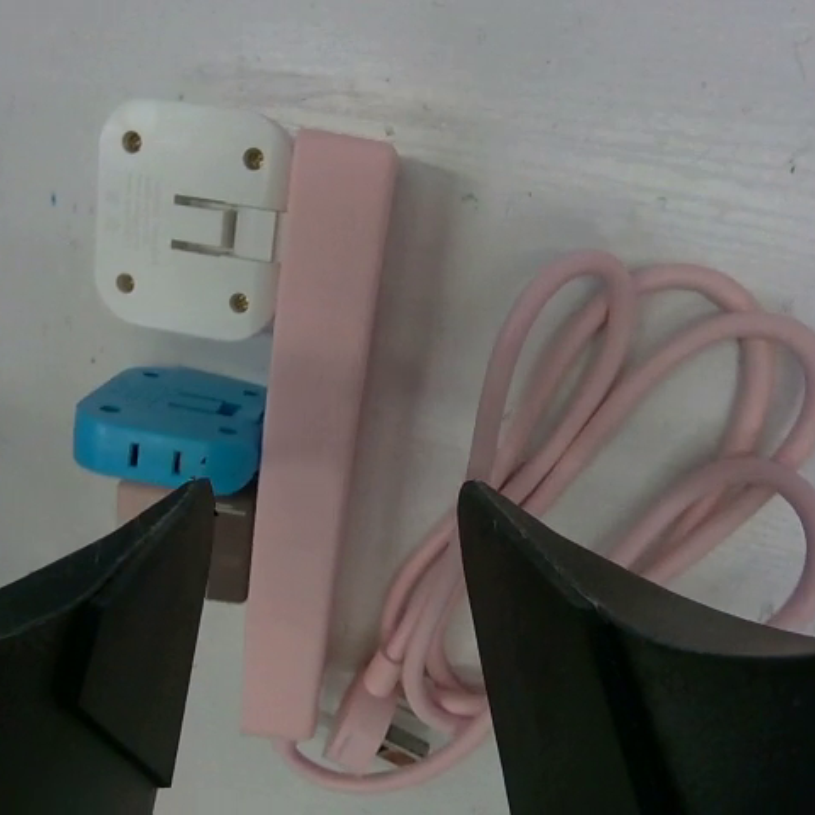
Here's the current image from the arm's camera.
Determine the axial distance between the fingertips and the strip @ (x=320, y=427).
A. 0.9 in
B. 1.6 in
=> B
